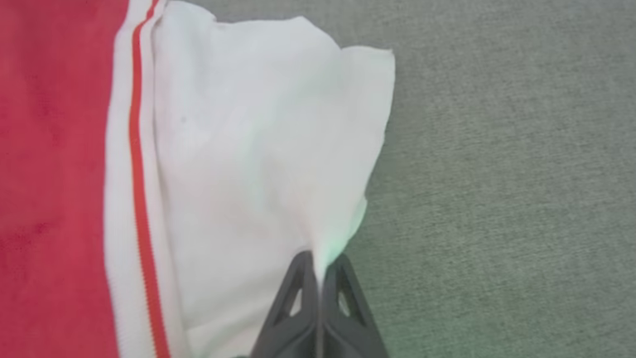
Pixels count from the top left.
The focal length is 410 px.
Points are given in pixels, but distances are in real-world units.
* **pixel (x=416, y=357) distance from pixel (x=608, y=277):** 7.2 centimetres
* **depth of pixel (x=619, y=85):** 17.0 centimetres
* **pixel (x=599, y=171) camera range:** 15.3 centimetres
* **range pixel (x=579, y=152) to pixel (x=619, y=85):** 3.9 centimetres
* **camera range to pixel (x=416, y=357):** 12.6 centimetres
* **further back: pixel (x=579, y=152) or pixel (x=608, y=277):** pixel (x=579, y=152)
